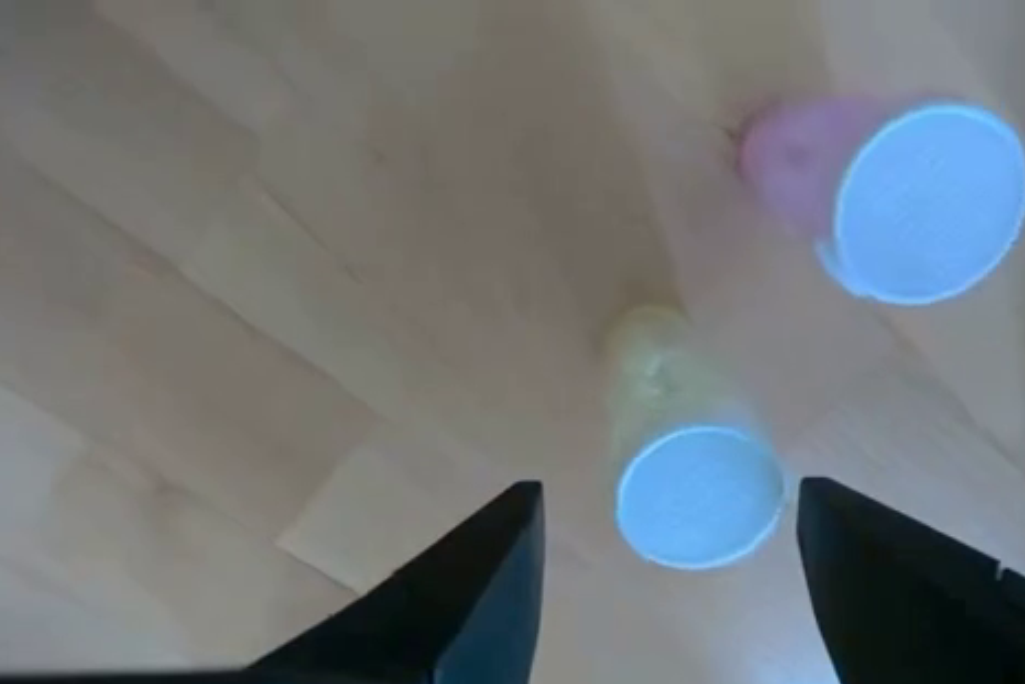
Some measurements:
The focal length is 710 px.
1. the white cap at pixel (704, 476), width
[meters] Just the number.
0.025
